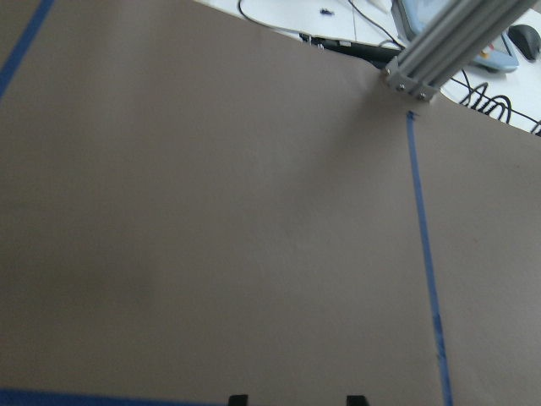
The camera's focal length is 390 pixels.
nearer the camera? the spot at column 93, row 273 or the spot at column 428, row 60
Reply in plain English.
Answer: Looking at the spot at column 93, row 273 and the spot at column 428, row 60, the camera sits closer to the spot at column 93, row 273.
Tell me the distance between the camera and the spot at column 250, row 118. Reply in plain English.
Answer: From the viewpoint of this photo, the spot at column 250, row 118 is 38.1 centimeters away.
For the spot at column 80, row 116 and the spot at column 155, row 347, how much farther from the camera is the first? Reply in plain English.
Answer: The distance from the camera to the spot at column 80, row 116 exceeds that to the spot at column 155, row 347 by 5.1 centimeters.
What's the spatial distance between the spot at column 350, row 325 and the spot at column 428, row 60? Reply in plain English.
Answer: The distance from the spot at column 350, row 325 to the spot at column 428, row 60 is 31.4 centimeters.
Give me the range from the camera to the spot at column 299, row 342. Reply in plain English.
Answer: Looking through the camera, the spot at column 299, row 342 is about 29.7 centimeters away.
Report the depth value at the spot at column 350, row 325. Reply in plain English.
Answer: Measured from the camera, the spot at column 350, row 325 is 32.1 centimeters away.
I'd like to know the distance between the spot at column 250, row 118 and the spot at column 93, row 273. Reply in plain English.
Answer: The vector from the spot at column 250, row 118 to the spot at column 93, row 273 has a length of 20.1 centimeters.
how far away is the spot at column 155, row 347 from the spot at column 80, row 116
Reply in plain English.
Answer: The 3D distance between the spot at column 80, row 116 and the spot at column 155, row 347 comes to 18.7 centimeters.
